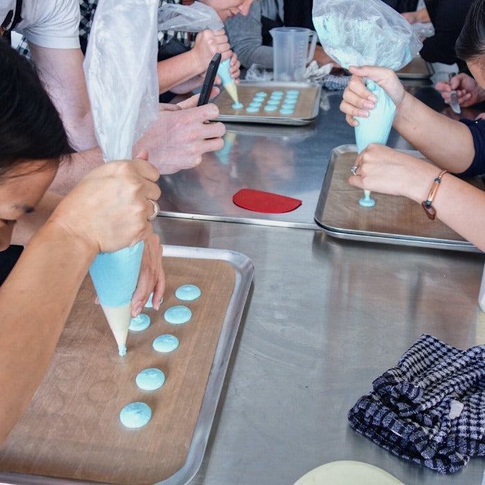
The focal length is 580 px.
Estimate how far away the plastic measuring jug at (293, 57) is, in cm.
194.0
